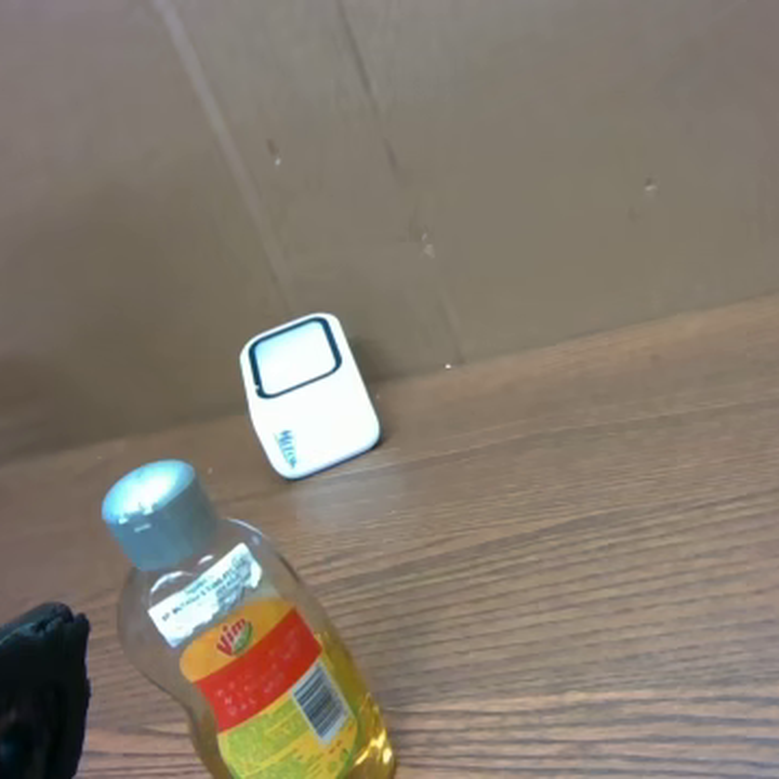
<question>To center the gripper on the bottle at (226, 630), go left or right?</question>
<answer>Left.</answer>
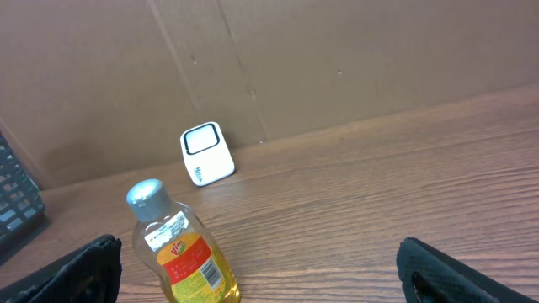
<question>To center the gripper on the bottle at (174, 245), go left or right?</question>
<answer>Left.</answer>
